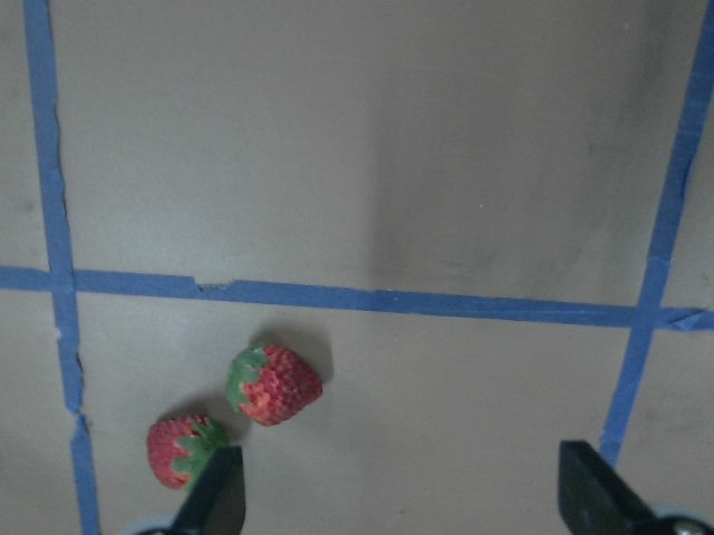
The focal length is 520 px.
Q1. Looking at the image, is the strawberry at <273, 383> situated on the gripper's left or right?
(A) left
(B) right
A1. A

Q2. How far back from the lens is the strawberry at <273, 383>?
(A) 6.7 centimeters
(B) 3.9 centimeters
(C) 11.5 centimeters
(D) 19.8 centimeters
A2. D

